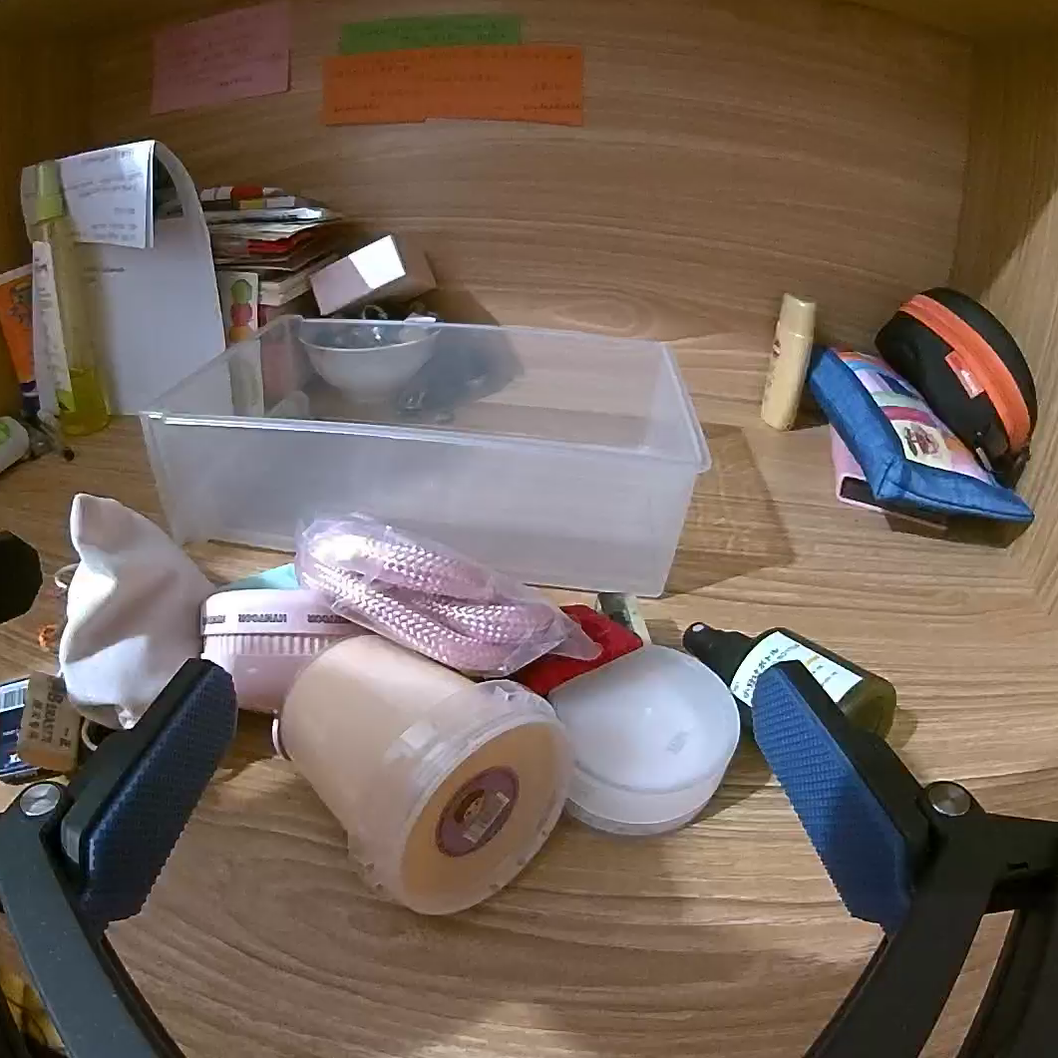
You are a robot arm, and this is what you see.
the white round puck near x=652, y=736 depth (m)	0.177
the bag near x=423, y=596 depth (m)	0.170
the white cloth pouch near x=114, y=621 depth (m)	0.165
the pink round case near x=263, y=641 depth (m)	0.174
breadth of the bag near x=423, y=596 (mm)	30
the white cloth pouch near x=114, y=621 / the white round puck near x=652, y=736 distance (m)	0.173
